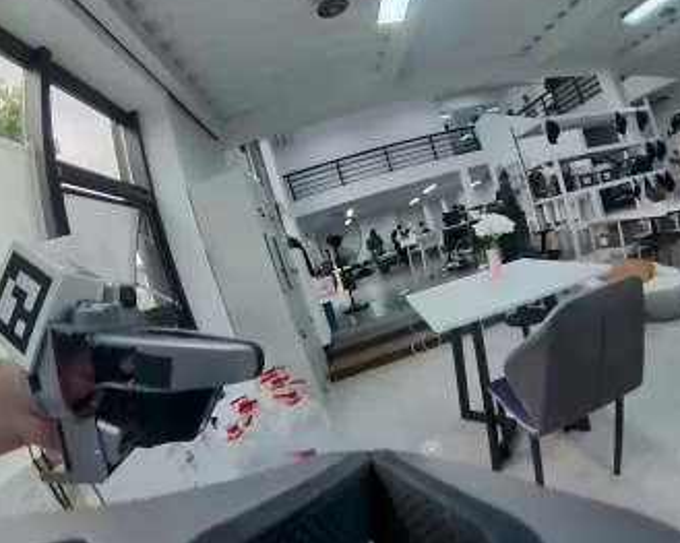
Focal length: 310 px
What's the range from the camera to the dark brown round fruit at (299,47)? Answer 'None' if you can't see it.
None
